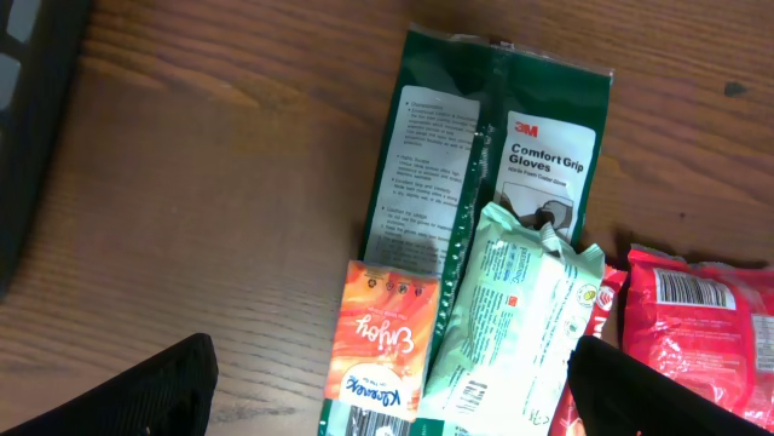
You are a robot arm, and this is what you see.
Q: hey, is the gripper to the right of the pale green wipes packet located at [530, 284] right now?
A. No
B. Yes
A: A.
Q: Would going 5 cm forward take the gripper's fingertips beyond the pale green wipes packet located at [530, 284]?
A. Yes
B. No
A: B.
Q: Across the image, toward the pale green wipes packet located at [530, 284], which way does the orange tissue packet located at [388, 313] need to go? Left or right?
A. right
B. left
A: A.
